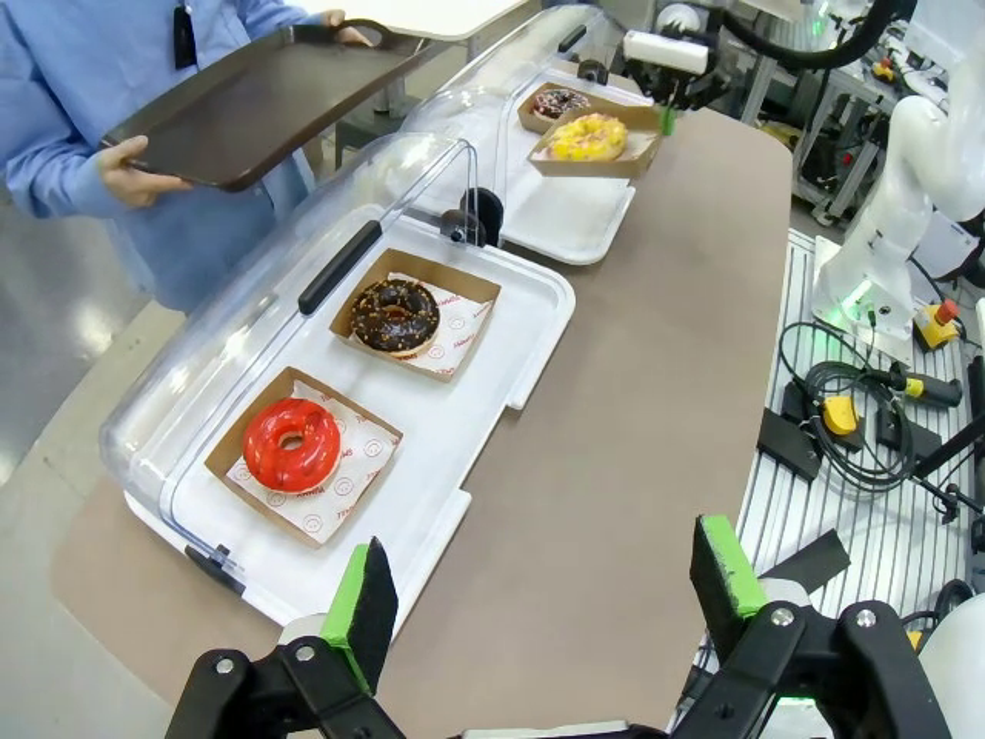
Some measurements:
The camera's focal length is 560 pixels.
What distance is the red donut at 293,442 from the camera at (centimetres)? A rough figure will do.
49
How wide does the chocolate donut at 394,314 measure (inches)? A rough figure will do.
4
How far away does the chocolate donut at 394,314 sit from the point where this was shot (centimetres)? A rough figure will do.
57
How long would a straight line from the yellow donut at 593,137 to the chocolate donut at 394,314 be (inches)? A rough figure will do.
12
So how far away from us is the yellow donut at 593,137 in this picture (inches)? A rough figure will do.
24
